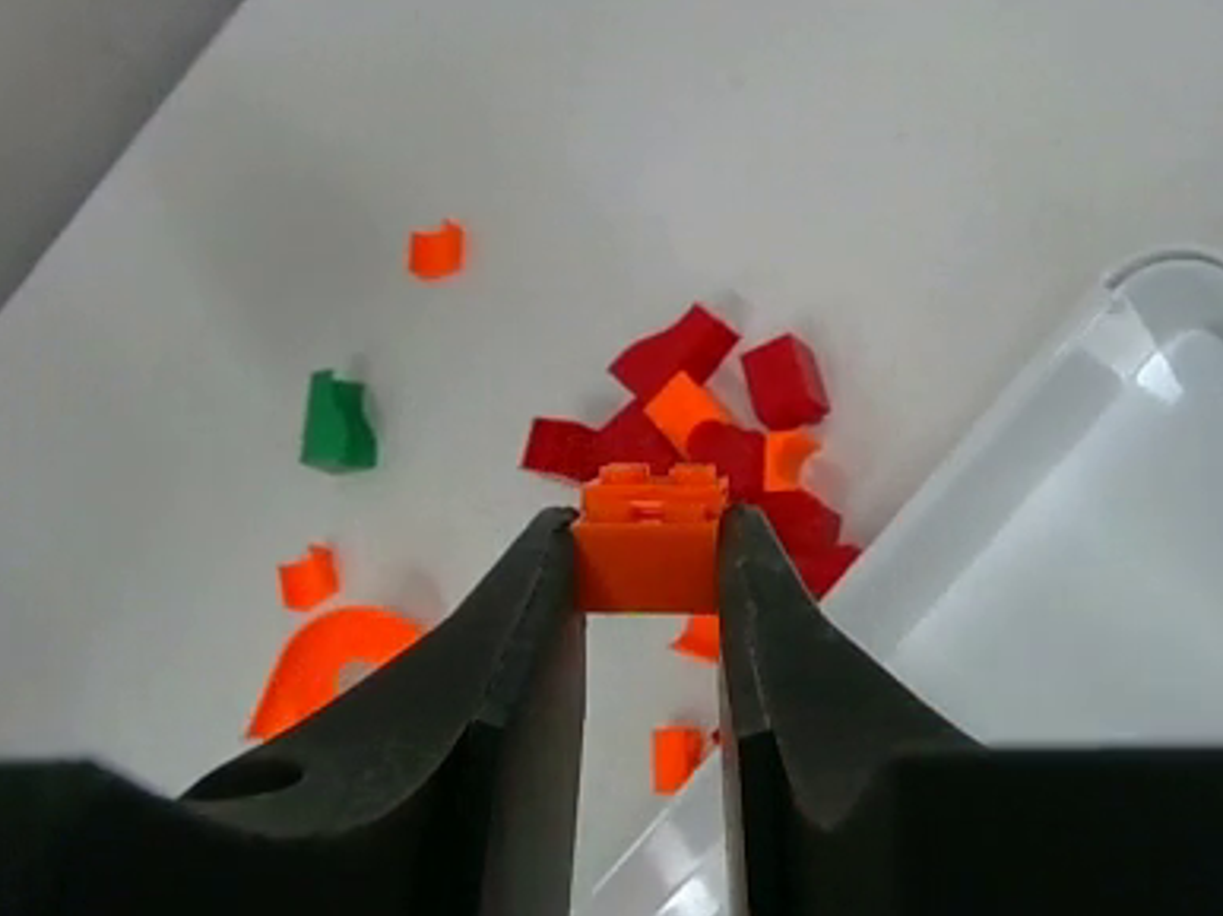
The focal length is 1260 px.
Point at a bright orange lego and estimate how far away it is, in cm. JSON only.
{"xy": [647, 530], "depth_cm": 13.2}
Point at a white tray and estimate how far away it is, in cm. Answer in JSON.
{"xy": [1211, 530], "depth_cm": 27.3}
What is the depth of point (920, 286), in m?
0.333
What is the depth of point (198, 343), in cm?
47.7
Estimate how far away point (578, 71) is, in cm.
42.1
